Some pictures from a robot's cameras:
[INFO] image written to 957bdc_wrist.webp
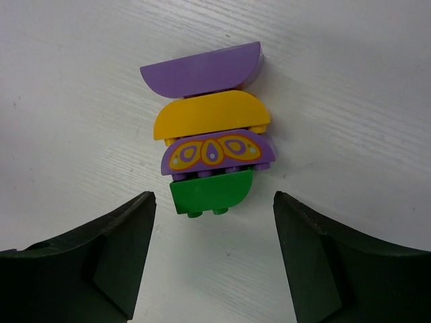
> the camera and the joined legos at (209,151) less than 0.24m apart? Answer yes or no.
Yes
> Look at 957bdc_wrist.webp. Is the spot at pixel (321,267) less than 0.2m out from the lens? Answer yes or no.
Yes
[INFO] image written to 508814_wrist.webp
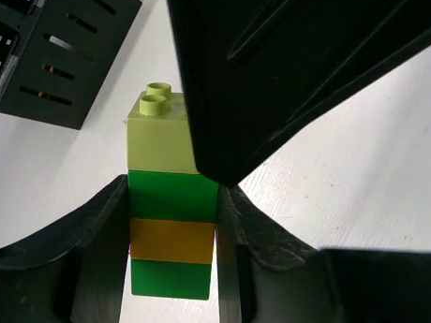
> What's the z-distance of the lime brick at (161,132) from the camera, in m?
About 0.116m
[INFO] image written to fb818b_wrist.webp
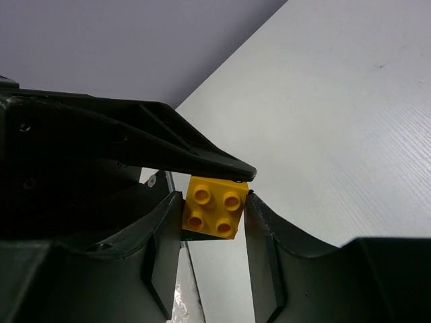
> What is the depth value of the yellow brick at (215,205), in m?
About 0.139m
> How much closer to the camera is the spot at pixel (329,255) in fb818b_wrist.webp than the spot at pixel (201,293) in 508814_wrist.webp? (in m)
0.110m
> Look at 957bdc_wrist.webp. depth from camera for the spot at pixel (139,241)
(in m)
About 0.121m
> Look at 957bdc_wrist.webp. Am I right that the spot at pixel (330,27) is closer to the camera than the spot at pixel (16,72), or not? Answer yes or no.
Yes
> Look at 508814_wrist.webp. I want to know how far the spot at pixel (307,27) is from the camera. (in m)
About 0.069m
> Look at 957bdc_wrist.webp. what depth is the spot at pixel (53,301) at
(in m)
About 0.061m
